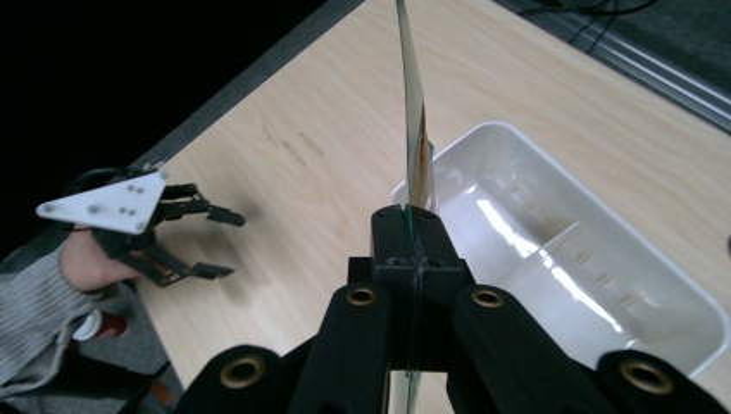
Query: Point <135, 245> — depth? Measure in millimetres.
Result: 358 millimetres
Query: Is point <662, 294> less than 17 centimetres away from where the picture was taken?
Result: No
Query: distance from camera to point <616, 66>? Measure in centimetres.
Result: 122.9 centimetres
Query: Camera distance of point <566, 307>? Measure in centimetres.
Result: 35.1 centimetres
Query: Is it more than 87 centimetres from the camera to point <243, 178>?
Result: No
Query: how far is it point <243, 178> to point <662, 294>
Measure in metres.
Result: 0.456 metres
